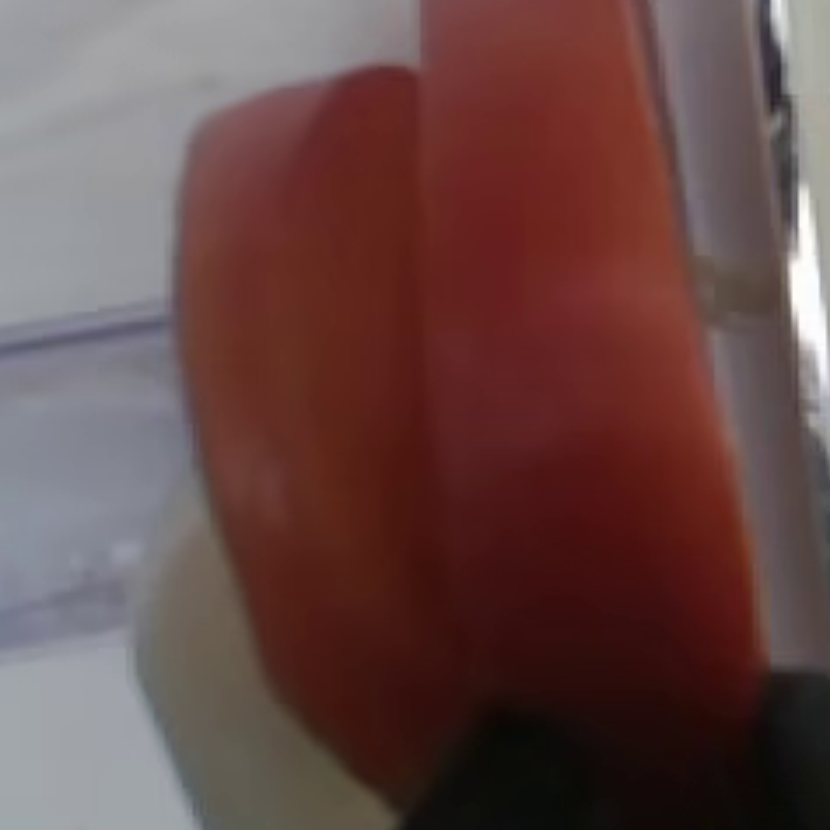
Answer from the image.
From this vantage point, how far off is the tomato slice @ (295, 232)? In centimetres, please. From the viewpoint of this photo, the tomato slice @ (295, 232) is 10.8 centimetres away.
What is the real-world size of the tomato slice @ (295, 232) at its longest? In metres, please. Lengthwise, the tomato slice @ (295, 232) comes in at around 0.046 metres.
